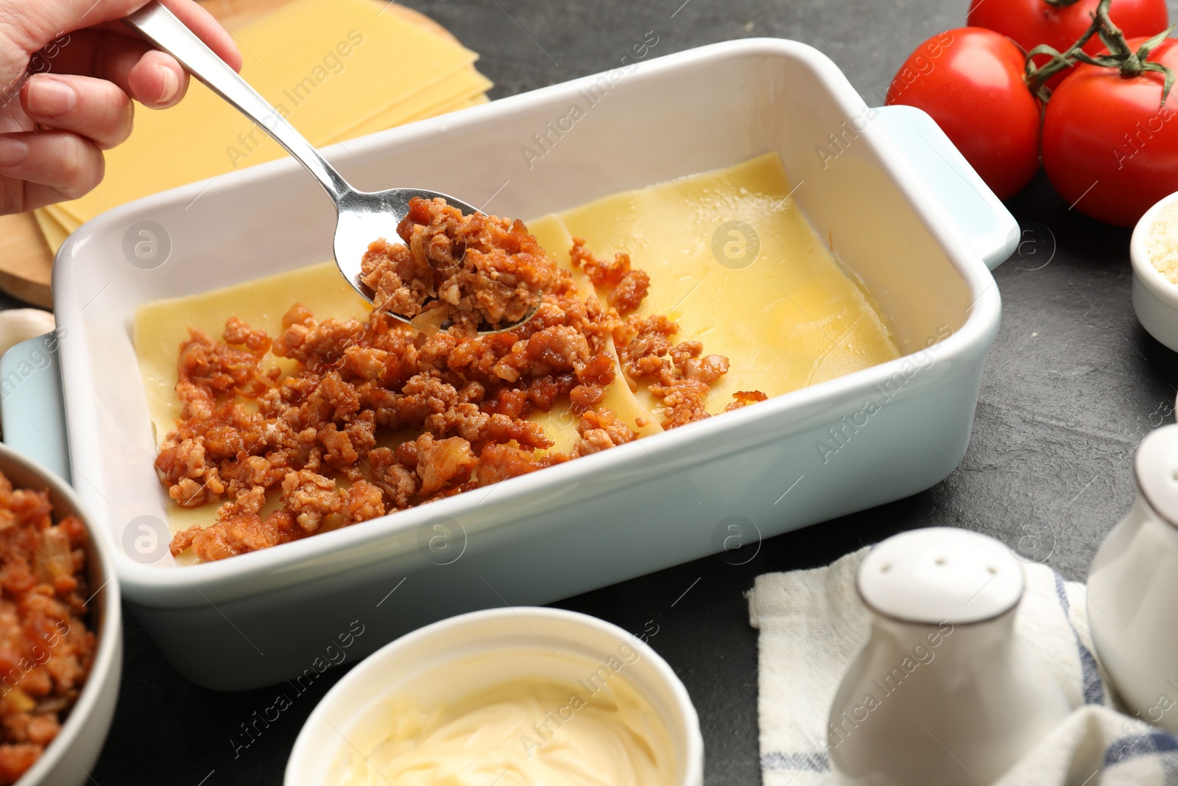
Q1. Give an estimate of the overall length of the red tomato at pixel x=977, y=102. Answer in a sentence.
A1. From one end to the other, the red tomato at pixel x=977, y=102 is roughly 6.3 cm.

